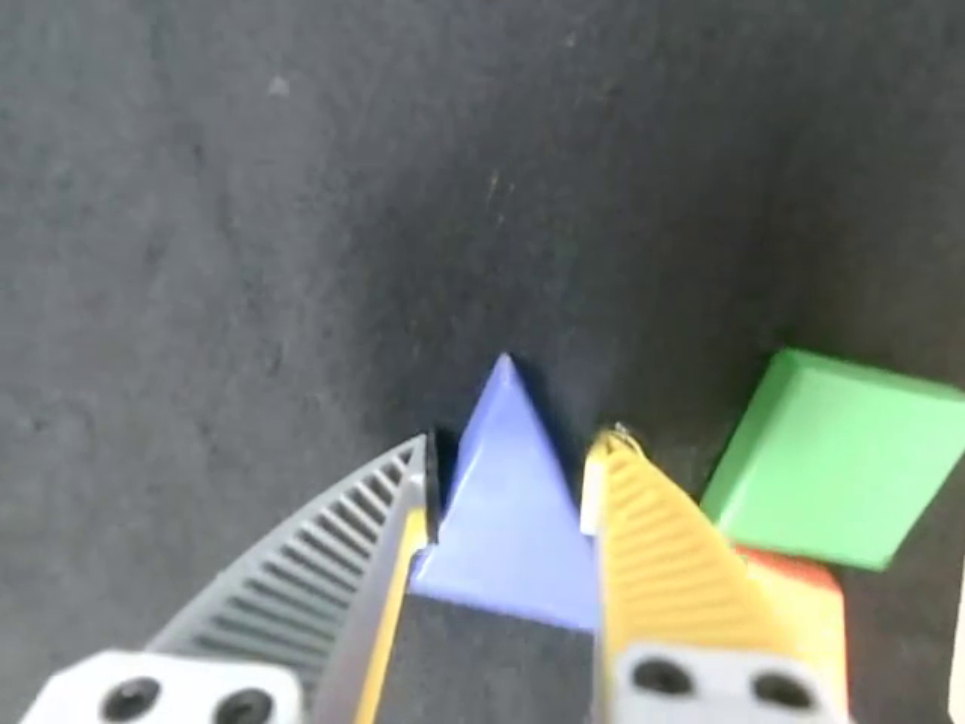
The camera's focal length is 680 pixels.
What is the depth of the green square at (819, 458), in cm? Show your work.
True span ≈ 3.4 cm
Opposite edges: (733, 438), (938, 487)
Apparent span = √((938 - 733)² + (487 - 438)²) = 211 px
Distance = focal length · true span / apparent span = 680 · 3.4 / 211 = 11.0 cm
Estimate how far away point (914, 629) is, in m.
0.141
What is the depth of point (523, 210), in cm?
9.9
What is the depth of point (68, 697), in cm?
6.9
